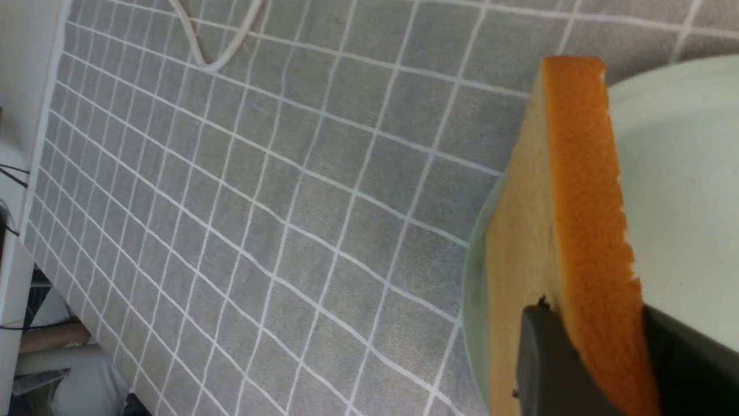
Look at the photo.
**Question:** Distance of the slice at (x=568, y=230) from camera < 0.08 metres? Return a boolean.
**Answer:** False

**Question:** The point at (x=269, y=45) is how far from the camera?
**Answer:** Approximately 0.388 metres.

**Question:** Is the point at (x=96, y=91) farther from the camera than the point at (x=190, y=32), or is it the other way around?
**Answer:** The point at (x=96, y=91) sits farther back.

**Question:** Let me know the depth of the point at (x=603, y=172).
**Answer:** It's 0.110 metres away.

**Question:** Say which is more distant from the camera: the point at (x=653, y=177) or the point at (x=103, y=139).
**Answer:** the point at (x=103, y=139)

